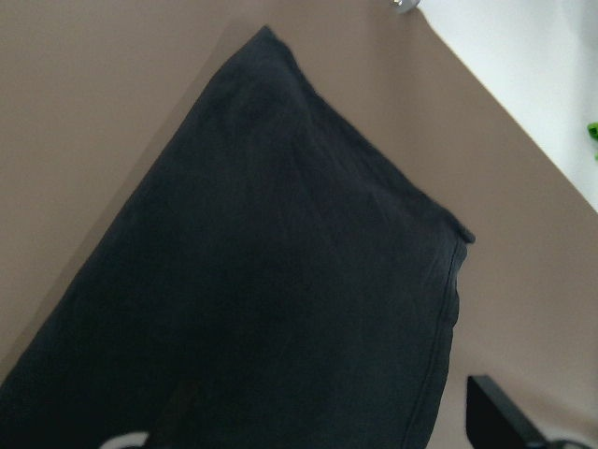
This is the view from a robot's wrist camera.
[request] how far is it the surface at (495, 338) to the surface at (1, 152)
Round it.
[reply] 53 centimetres
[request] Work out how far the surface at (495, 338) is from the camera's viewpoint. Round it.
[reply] 52 centimetres
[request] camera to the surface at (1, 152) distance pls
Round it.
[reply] 27 centimetres
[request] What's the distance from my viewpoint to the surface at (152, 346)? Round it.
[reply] 29 centimetres
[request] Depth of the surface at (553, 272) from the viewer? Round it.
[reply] 65 centimetres
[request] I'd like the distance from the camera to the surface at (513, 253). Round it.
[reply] 59 centimetres
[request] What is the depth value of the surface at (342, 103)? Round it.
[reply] 45 centimetres
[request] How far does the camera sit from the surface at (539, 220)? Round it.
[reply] 65 centimetres
